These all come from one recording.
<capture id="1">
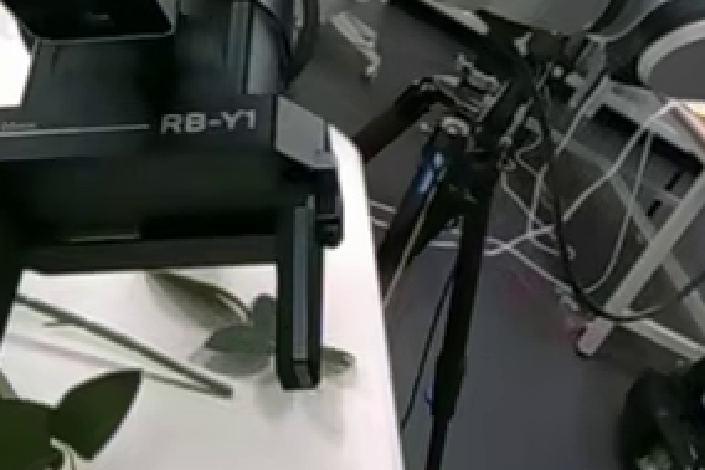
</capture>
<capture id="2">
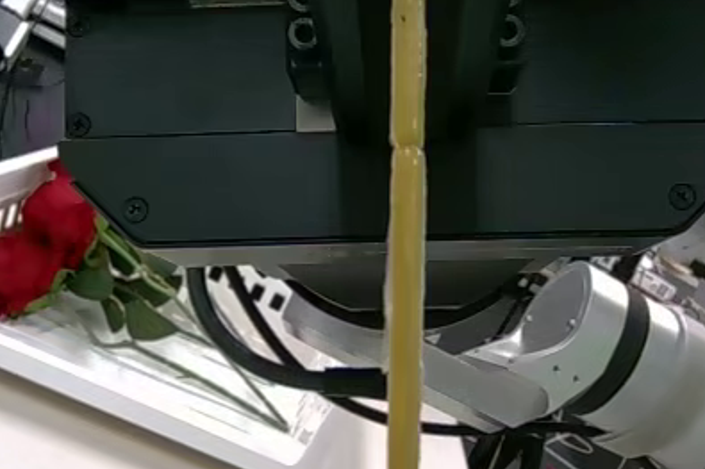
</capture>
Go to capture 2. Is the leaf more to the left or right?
Left
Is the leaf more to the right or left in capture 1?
Left
